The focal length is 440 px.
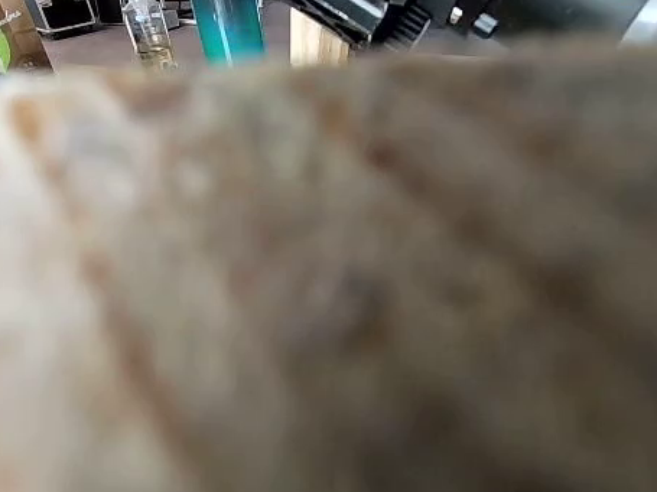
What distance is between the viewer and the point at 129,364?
0.086 meters

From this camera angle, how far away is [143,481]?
71 mm

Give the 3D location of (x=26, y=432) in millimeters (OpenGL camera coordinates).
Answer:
(-57, -35, -78)

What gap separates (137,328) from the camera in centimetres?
9.1

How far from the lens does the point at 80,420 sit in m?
0.079

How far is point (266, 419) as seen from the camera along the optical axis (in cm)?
7.8

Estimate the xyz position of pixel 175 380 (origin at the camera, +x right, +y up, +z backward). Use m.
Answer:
(-0.030, -0.026, -0.083)

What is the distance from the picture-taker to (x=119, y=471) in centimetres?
7.3

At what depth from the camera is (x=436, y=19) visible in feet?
0.477

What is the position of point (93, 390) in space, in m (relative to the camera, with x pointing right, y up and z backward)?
(-0.046, -0.028, -0.083)

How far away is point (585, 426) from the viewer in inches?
2.96

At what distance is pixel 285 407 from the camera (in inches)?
3.10
